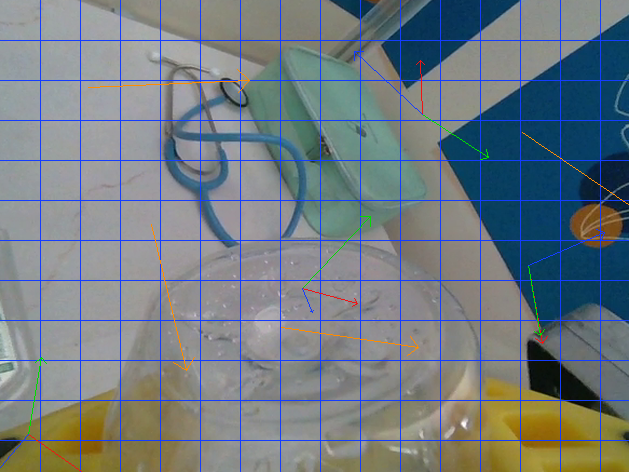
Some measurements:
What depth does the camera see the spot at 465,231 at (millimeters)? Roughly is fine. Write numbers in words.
six hundred ninety-four millimetres
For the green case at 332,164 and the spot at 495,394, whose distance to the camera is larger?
the green case at 332,164
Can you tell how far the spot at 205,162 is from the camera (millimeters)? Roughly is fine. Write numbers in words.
four hundred sixty-one millimetres
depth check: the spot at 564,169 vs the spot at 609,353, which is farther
the spot at 564,169
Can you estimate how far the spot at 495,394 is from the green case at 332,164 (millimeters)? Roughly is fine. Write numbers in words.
four hundred forty-seven millimetres
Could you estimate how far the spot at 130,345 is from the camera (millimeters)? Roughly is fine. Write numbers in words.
three hundred twelve millimetres
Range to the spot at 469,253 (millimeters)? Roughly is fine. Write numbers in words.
six hundred ninety-two millimetres
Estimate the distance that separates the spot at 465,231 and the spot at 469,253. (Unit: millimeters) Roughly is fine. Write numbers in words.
thirty-six millimetres
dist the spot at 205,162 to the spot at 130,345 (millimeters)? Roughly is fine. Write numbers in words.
two hundred twenty millimetres
